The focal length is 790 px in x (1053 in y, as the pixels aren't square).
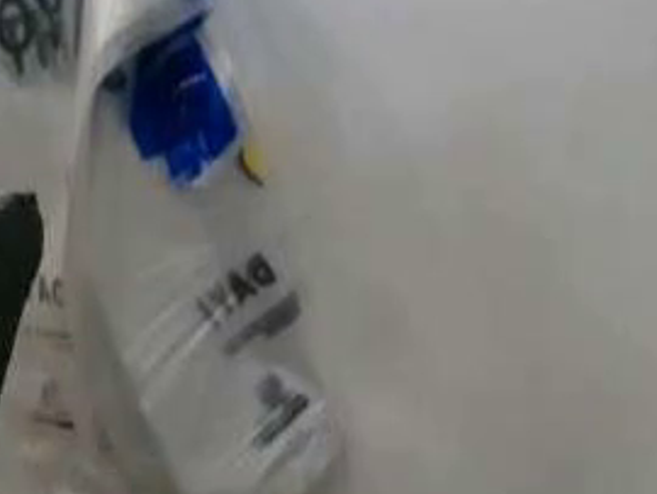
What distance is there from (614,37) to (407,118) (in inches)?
5.07

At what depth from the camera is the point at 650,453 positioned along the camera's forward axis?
55.0 cm

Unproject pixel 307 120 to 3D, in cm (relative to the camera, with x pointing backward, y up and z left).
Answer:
(-51.5, 6.3, 1.4)

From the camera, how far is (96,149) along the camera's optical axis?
44.9cm

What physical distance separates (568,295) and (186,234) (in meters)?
0.250

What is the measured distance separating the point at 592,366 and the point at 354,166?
0.616 ft

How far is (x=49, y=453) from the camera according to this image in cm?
56.9

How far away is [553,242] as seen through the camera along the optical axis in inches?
20.41

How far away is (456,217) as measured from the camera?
0.522 meters

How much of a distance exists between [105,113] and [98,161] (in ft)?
0.072

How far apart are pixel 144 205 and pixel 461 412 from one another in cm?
24.2

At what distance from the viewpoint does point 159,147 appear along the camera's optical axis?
485mm

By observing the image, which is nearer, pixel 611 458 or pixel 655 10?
pixel 655 10

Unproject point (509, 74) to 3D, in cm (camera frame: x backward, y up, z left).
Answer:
(-49.4, 8.1, -11.1)

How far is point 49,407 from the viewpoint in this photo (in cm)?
56.0

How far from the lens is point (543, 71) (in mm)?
491

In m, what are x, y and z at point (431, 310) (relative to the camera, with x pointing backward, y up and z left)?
(-0.540, -0.031, -0.068)

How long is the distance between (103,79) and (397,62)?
0.182 meters

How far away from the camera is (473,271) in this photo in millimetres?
530
